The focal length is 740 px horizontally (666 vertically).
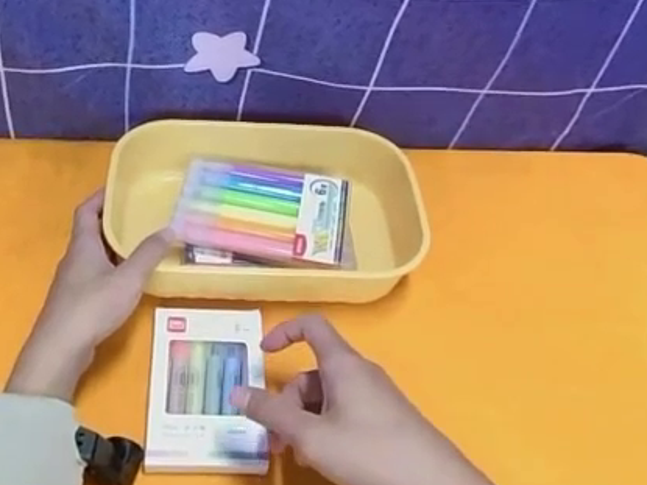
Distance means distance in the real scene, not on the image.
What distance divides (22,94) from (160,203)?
0.511 feet

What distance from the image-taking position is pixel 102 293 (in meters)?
0.47

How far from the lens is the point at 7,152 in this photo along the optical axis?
631 millimetres

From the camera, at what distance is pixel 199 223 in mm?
578

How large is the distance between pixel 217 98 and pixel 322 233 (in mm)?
171

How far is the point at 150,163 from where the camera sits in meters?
0.61

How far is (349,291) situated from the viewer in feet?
1.94

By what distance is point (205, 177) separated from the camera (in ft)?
2.01

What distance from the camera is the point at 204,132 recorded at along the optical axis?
62.4 cm

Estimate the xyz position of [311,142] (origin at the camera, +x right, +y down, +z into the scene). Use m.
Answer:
(-0.009, -0.094, 0.636)

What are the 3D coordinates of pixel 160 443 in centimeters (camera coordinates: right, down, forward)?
(-10.5, 14.0, 49.3)

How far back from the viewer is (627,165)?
74.2 cm

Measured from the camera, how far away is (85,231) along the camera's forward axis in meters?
0.52

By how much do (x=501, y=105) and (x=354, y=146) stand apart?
0.485 ft

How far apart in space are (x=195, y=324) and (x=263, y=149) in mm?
182

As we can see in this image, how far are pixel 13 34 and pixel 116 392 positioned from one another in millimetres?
297

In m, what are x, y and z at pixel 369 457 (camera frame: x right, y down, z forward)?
(0.021, 0.116, 0.405)
